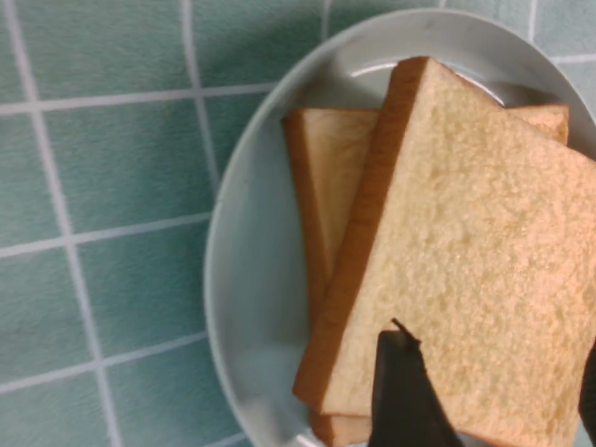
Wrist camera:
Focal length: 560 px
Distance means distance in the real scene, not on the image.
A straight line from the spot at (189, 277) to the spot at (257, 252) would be 0.024 m long.
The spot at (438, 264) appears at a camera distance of 0.185 m.
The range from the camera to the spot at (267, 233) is 0.186 m.
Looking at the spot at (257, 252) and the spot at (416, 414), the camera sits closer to the spot at (416, 414).
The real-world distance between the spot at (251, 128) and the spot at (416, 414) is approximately 0.102 m.
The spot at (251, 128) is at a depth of 0.164 m.
